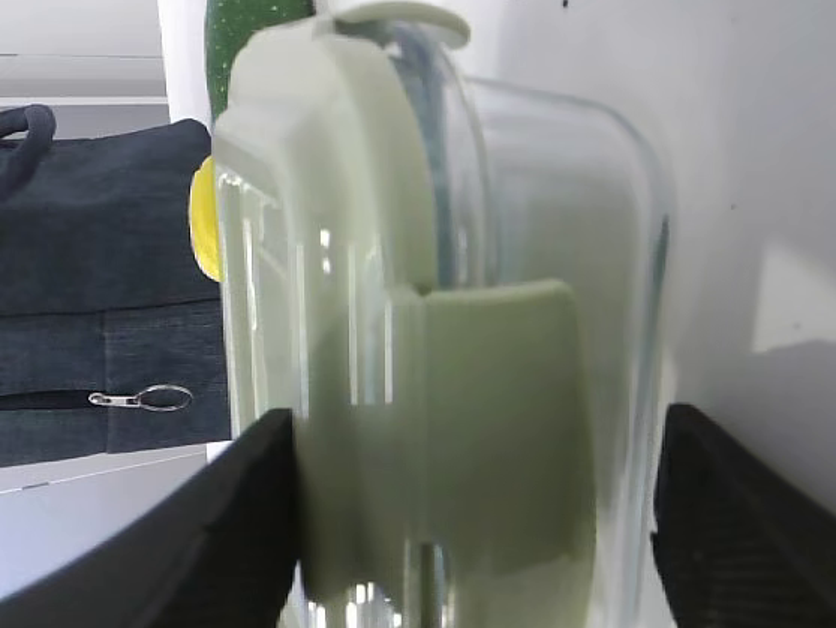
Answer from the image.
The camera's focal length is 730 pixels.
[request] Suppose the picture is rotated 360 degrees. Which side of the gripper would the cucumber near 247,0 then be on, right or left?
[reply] Left
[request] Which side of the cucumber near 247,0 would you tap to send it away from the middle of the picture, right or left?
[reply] Right
